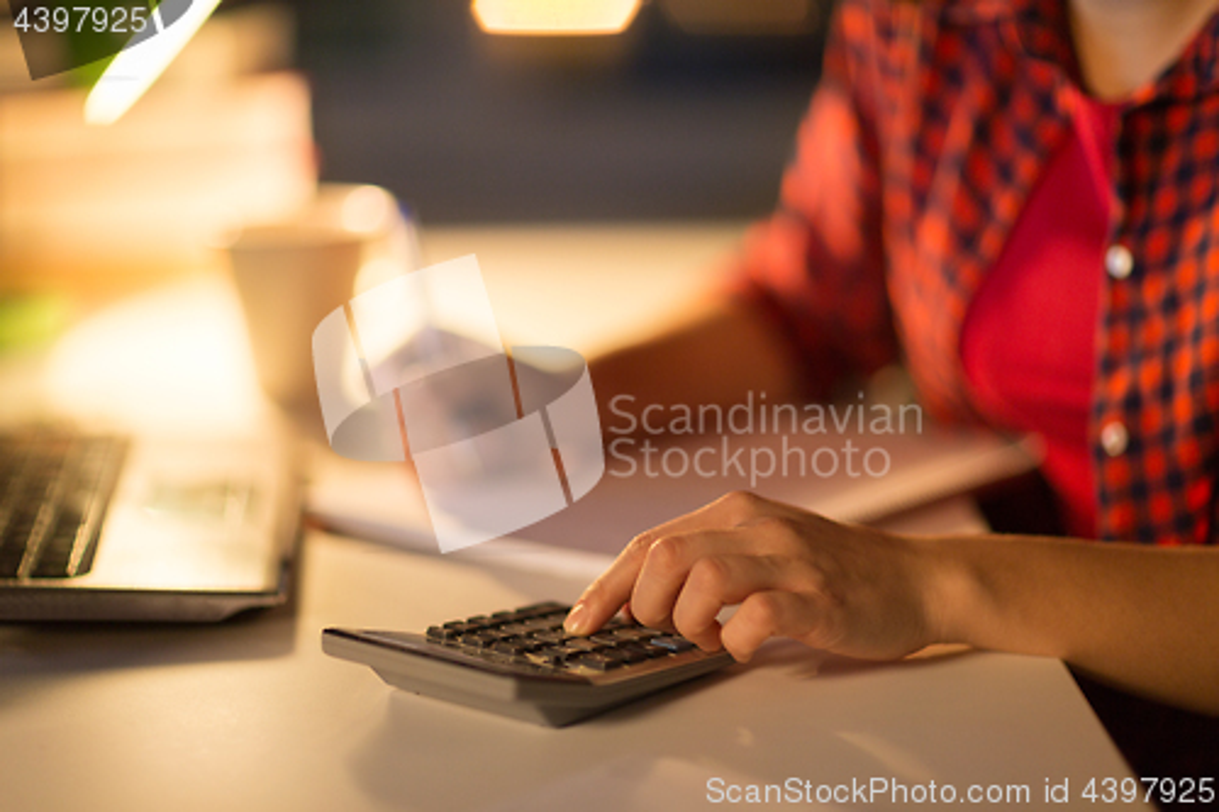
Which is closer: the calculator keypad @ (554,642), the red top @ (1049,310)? The calculator keypad
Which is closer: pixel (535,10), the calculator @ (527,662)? The calculator @ (527,662)
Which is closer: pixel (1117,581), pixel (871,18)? Pixel (1117,581)
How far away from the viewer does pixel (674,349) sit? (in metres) ~0.99 m
